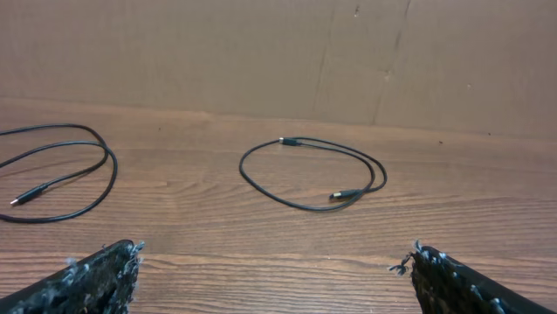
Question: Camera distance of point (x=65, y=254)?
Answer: Looks like 27.5 centimetres.

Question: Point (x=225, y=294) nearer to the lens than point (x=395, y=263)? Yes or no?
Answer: Yes.

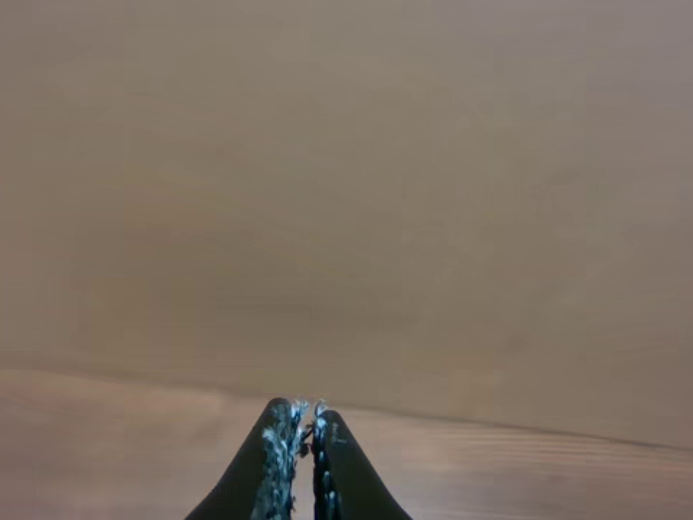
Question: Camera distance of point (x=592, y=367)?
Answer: Looks like 66.4 centimetres.

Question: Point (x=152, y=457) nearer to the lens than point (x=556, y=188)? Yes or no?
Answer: No.

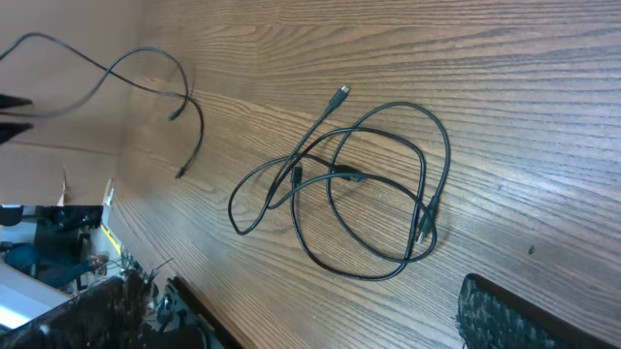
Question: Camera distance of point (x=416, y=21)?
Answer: Looks like 33.9 centimetres.

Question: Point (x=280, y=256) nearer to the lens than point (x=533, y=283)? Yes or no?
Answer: No.

